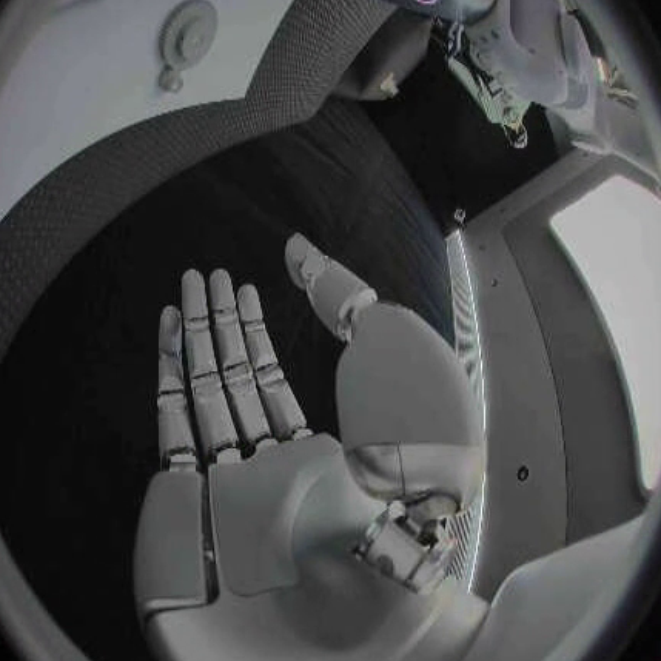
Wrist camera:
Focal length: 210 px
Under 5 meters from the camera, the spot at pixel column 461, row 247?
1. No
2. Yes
2.
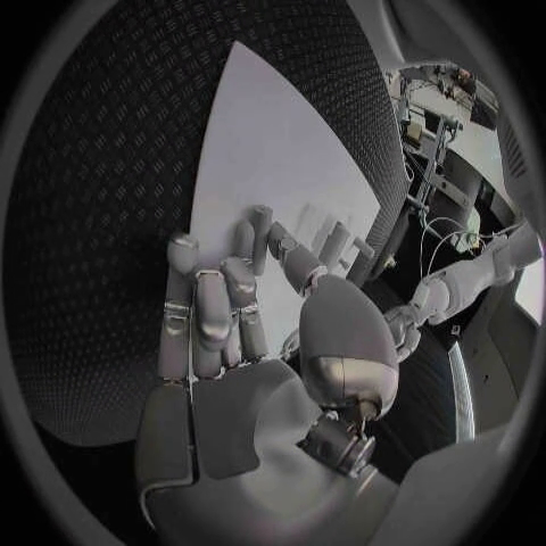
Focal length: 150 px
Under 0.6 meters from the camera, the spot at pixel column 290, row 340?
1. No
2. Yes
2.
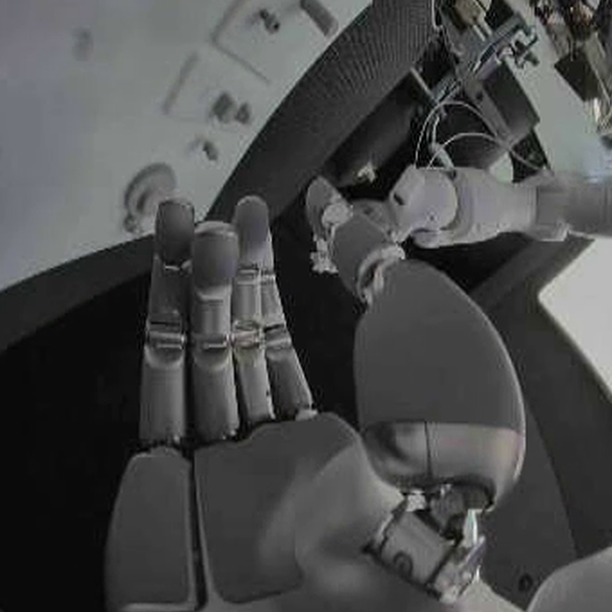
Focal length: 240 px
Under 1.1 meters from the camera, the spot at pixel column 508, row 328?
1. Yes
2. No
2.
